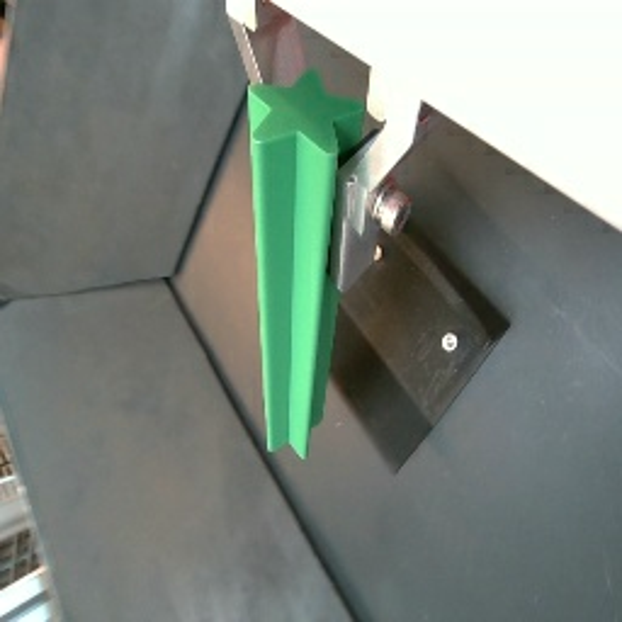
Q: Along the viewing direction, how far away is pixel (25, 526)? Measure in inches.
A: 42.2
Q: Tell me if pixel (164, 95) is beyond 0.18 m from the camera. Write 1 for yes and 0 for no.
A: 1
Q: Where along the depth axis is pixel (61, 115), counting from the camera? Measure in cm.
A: 38.2
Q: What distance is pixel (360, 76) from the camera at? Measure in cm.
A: 30.8
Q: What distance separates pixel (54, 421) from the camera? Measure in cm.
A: 40.2
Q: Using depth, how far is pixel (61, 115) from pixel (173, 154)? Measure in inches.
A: 4.5
